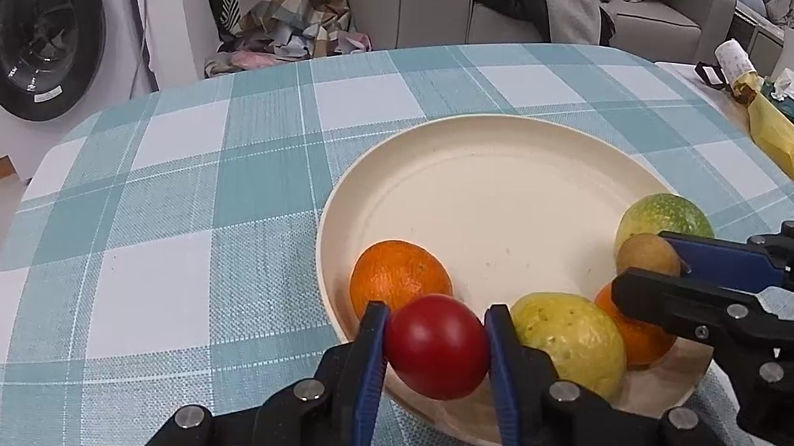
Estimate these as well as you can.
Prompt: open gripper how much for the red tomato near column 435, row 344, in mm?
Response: 26

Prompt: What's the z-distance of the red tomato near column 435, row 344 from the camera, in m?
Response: 0.098

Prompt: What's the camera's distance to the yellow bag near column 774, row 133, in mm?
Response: 446

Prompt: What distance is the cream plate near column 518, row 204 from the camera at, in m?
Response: 0.221

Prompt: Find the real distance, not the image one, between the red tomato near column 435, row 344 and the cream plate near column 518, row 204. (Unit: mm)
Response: 136

